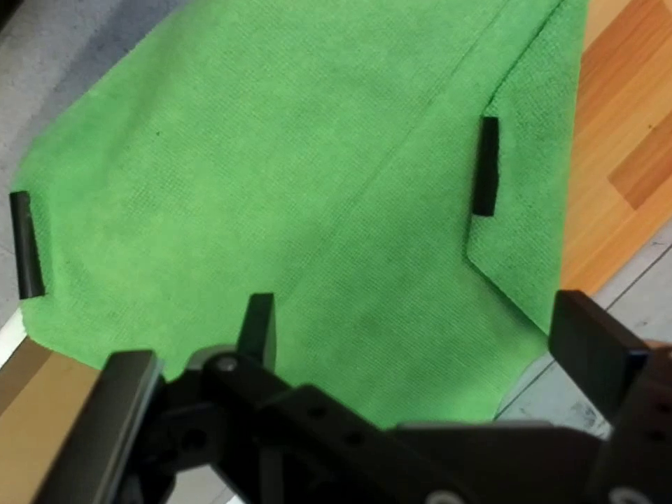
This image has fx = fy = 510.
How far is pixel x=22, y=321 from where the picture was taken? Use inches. Roughly 9.5 inches.
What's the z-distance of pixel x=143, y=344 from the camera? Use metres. Roughly 0.260 metres.
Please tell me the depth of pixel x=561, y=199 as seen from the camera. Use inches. Roughly 9.9 inches.
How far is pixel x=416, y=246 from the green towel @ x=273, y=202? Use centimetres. Roughly 7.7 centimetres.
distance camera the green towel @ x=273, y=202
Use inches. Roughly 9.8 inches.
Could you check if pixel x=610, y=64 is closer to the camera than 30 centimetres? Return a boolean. True
